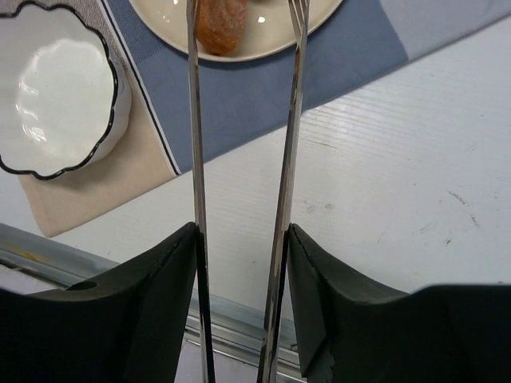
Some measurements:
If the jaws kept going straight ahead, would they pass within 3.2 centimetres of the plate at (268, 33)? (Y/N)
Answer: Y
